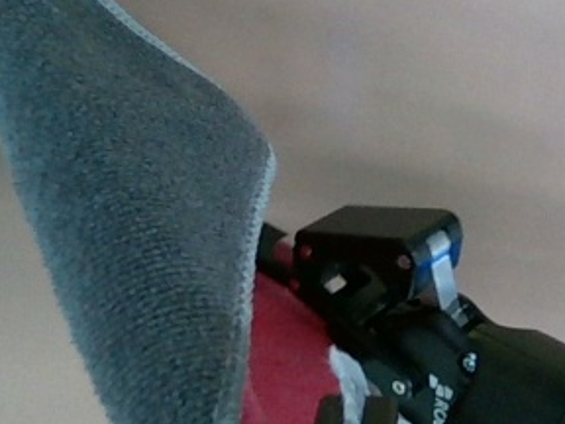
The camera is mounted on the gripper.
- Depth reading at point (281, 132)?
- 20in
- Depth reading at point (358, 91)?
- 20in
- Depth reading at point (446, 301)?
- 12in
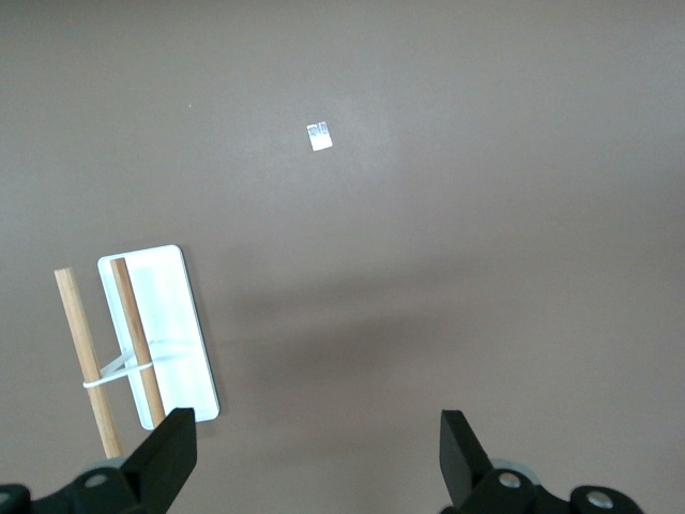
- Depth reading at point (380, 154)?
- 21in
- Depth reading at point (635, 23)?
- 20in
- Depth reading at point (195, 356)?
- 22in
